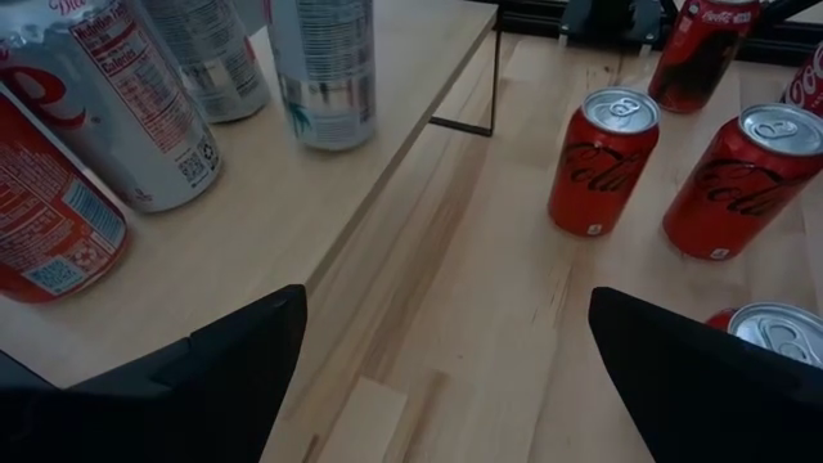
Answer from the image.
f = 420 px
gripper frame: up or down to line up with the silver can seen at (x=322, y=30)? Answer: up
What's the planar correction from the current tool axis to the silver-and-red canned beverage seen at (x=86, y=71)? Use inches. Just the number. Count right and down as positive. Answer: -6.0, -2.4
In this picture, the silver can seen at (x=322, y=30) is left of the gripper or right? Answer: left
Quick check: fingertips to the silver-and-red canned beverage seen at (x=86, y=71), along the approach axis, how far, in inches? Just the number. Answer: 3.7
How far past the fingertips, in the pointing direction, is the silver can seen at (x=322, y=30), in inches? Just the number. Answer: 4.9
